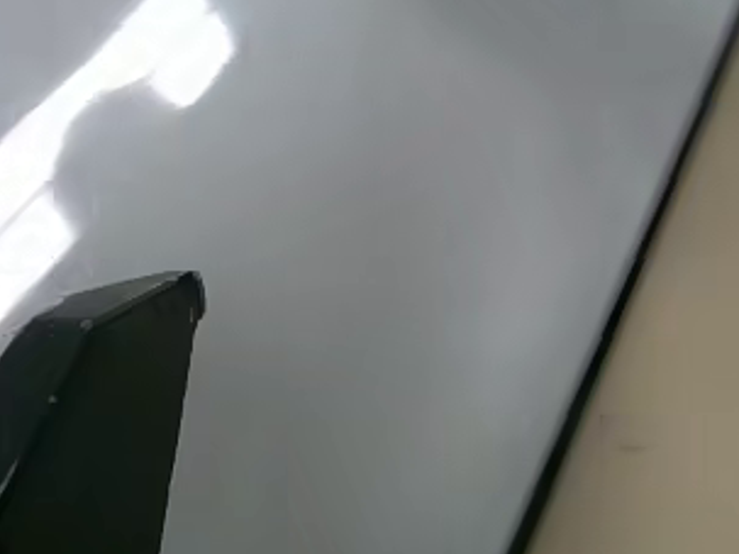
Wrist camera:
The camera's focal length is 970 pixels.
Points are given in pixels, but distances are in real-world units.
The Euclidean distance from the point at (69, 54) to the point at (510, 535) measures 12 centimetres.
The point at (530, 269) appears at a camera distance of 20 centimetres.
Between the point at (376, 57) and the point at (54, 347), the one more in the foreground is the point at (54, 347).
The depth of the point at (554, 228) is 21 centimetres.
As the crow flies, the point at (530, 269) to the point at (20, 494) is 15 centimetres.
